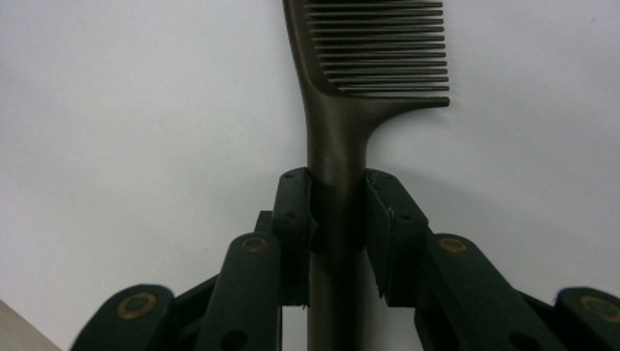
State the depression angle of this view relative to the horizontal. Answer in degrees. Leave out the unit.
80
